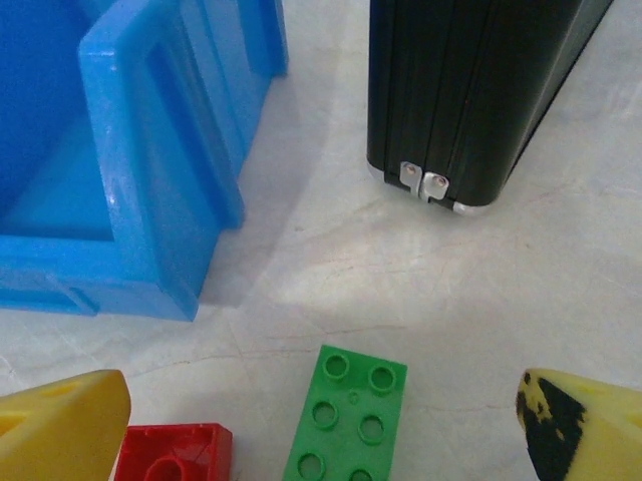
1. Imagine showing someone this image flipped left-to-right; which object would they see farther right, the green brick at 346,415 or the red brick at 172,452?
the red brick
2. Seen from the camera, does reaching the green brick at 346,415 from its right put the hand between the red brick at 172,452 and the green brick at 346,415?
no
